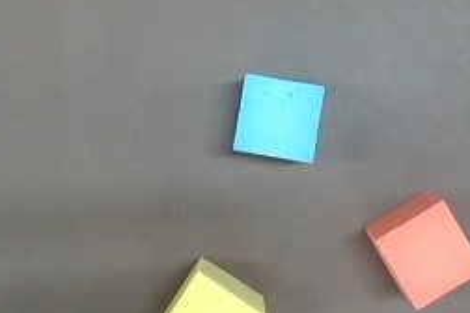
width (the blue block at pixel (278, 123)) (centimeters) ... 6.0
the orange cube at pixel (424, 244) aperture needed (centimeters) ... 6.2
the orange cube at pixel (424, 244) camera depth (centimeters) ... 54.8
